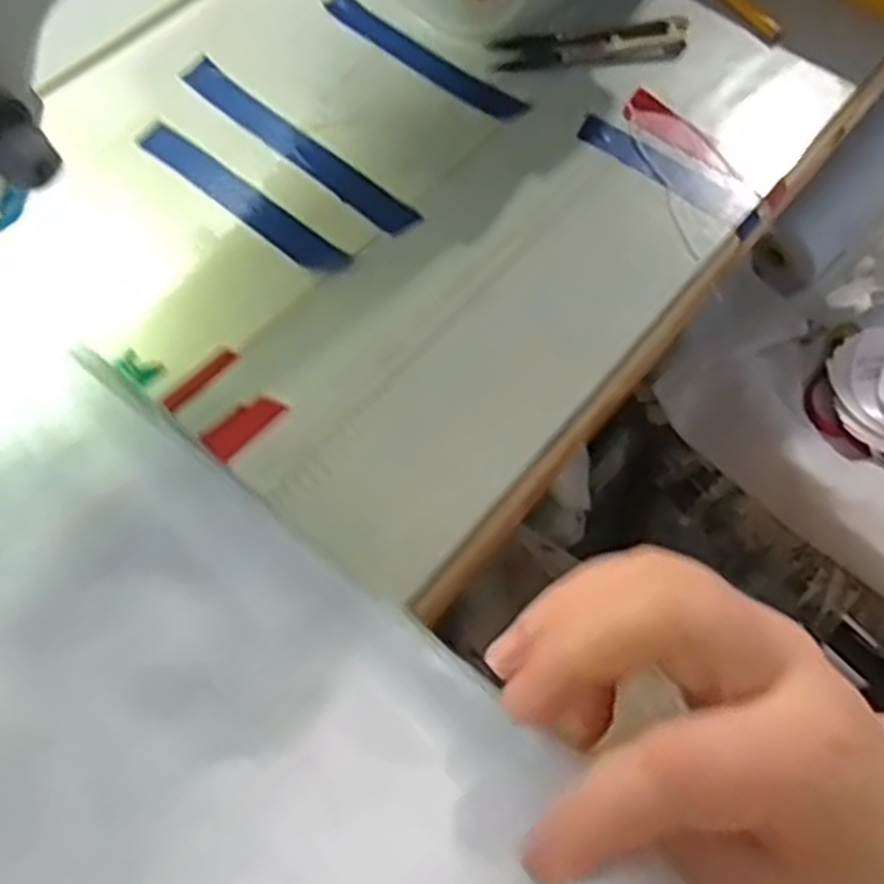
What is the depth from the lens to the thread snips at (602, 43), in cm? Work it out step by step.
Edges: (492, 51), (689, 27)
Actual size across the line of sight ≈ 10.0 cm
Size in pixels = √((689 − 492)² + (51 − 27)²) = 198 px
Focal length ≈ 930 px
Distance = focal length × actual size / size in pixels = 930 × 10.0 / 198 = 47.0 cm
